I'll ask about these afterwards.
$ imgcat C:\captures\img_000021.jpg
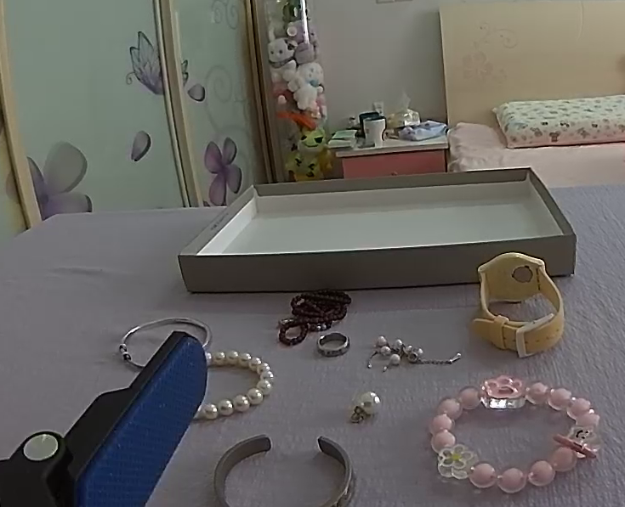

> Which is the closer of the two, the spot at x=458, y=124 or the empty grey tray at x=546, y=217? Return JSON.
{"value": "empty grey tray at x=546, y=217"}
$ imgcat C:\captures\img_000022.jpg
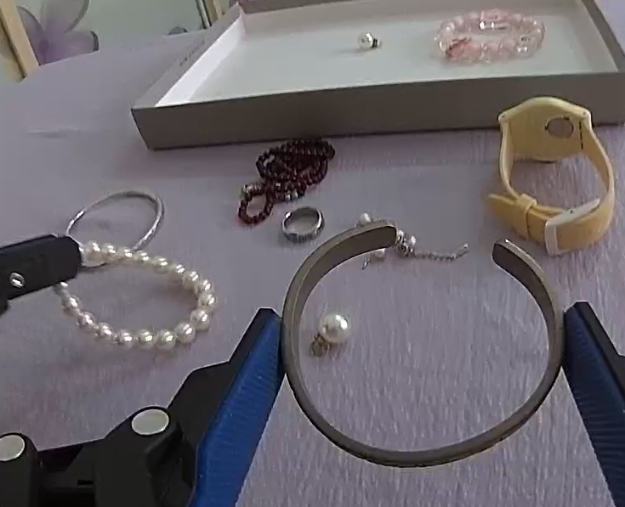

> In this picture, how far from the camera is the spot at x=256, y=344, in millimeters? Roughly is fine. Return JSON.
{"value_mm": 106}
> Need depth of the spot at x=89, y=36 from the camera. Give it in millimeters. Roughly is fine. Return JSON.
{"value_mm": 1120}
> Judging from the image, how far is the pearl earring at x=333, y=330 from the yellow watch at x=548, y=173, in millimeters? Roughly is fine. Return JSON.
{"value_mm": 140}
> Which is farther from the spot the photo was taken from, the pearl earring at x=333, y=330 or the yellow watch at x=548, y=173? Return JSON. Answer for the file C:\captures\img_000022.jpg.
{"value": "yellow watch"}
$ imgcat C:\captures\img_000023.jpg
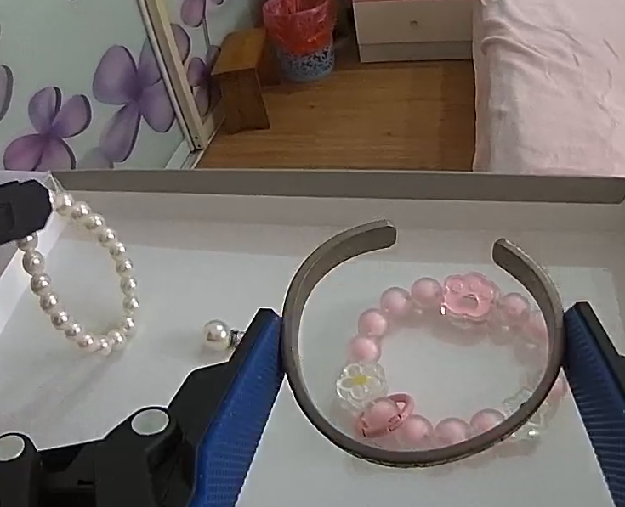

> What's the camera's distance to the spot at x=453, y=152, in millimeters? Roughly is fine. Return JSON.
{"value_mm": 1425}
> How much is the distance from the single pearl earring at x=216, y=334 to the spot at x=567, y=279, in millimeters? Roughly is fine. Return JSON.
{"value_mm": 155}
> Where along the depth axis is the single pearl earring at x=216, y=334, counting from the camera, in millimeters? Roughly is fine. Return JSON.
{"value_mm": 224}
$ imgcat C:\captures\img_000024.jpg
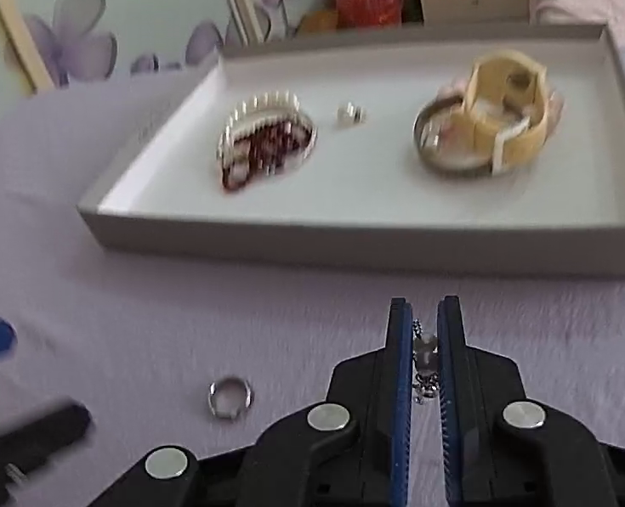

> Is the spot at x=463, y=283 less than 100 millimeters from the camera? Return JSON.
{"value": false}
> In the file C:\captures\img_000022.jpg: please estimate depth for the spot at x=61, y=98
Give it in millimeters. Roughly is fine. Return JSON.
{"value_mm": 519}
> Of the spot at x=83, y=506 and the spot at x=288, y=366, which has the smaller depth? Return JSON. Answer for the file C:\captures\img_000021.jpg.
{"value": "spot at x=83, y=506"}
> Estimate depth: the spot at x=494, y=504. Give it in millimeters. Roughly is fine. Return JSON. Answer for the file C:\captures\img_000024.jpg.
{"value_mm": 60}
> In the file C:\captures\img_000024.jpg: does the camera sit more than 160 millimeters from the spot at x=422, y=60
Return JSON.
{"value": true}
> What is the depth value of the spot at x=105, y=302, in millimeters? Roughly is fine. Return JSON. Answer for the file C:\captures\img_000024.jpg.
{"value_mm": 305}
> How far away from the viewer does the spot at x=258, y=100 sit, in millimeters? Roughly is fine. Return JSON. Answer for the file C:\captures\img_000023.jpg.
{"value_mm": 1639}
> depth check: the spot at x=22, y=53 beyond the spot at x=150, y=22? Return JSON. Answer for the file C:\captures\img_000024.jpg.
{"value": false}
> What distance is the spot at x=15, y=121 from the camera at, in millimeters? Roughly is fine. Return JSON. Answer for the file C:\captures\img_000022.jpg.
{"value_mm": 520}
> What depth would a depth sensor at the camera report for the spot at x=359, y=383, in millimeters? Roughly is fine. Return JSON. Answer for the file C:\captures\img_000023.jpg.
{"value_mm": 192}
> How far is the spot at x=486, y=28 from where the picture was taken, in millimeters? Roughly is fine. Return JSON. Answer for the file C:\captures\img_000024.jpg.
{"value_mm": 343}
